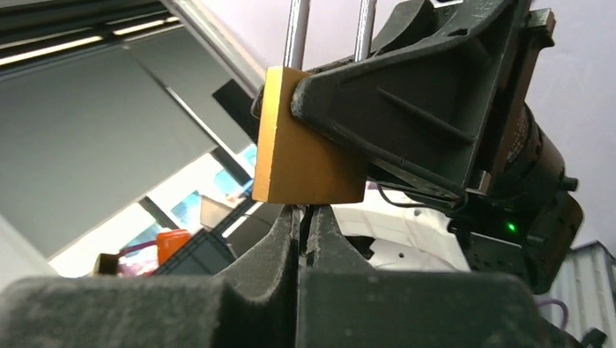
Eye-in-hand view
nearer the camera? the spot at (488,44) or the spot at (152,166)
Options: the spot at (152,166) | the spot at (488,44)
the spot at (488,44)
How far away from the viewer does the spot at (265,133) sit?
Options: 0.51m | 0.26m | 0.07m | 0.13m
0.13m
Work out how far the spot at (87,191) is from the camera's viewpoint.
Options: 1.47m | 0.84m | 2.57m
2.57m
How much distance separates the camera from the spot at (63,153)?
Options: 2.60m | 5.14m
2.60m
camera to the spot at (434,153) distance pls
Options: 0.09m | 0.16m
0.16m
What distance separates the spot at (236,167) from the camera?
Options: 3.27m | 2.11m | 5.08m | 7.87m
3.27m
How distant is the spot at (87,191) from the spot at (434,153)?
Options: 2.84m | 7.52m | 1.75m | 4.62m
2.84m
